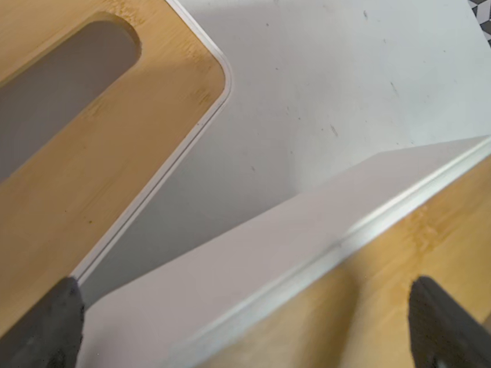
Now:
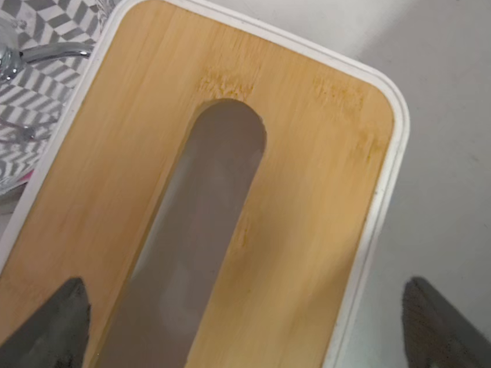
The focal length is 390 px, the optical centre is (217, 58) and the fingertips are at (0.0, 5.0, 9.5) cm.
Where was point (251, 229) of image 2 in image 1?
[104, 107]
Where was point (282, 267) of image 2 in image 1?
[114, 142]
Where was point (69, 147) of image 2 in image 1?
out of view
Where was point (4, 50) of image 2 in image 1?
out of view
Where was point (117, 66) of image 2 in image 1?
out of view
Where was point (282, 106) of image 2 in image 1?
[158, 43]
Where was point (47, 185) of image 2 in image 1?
out of view
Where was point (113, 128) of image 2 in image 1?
out of view
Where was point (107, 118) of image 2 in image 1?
out of view
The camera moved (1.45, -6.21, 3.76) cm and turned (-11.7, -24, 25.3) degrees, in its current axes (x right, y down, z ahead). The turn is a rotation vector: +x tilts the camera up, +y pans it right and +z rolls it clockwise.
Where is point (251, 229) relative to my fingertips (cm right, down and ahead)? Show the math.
Same point in image 1: (104, 107)
Lens distortion: small
Corrected for the turn = (104, 107) rotated by (11.7, 24, -25.3) degrees = (280, 35)
Parallax in y = 35 − 229 = -194 px
Pixels from centre = 35 − 58 = -23 px
Depth = (focal length × move down − pixels from centre × move ahead) / parallax = (390 × (-6.21) − (-23) × 3.76) / (-194) = (-2421.9 − (-86.48)) / (-194) = -2335.42 / (-194) = 12.0 cm
Right of the camera ≈ 1.0 cm
Down from the camera ≈ 4.9 cm
Offset = (right, down, depth) − fingertips = (1.0, 4.9, 12.0) − (0.0, 5.0, 9.5) = (1.0, -0.1, 2.5) cm
Between the fingers? no
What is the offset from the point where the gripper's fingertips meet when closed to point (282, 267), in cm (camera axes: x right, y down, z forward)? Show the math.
Same point in image 1: (114, 142)
Lens distortion: small
Corrected for the turn = (114, 142) rotated by (11.7, 24, -25.3) degrees = (303, 61)
Parallax in y = 61 − 267 = -206 px
Pixels from centre = 61 − 58 = 3 px
Depth = (focal length × move down − pixels from centre × move ahead) / parallax = (390 × (-6.21) − 3 × 3.76) / (-206) = (-2421.9 − 11.28) / (-206) = -2433.18 / (-206) = 11.8 cm
Right of the camera ≈ 1.9 cm
Down from the camera ≈ 5.9 cm
Offset = (right, down, depth) − fingertips = (1.9, 5.9, 11.8) − (0.0, 5.0, 9.5) = (1.9, 0.9, 2.3) cm
Between the fingers? no
